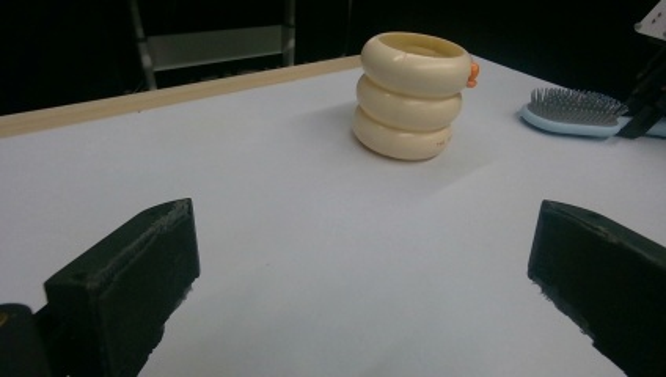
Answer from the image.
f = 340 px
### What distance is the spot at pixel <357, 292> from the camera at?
Depth: 21.3 centimetres.

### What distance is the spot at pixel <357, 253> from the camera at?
Depth: 23.8 centimetres.

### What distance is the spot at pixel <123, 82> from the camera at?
Depth: 129.8 centimetres.

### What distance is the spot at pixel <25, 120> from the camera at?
Depth: 32.9 centimetres.

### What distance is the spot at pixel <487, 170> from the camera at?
Depth: 34.0 centimetres.

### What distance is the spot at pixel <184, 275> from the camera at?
Depth: 8.1 centimetres.

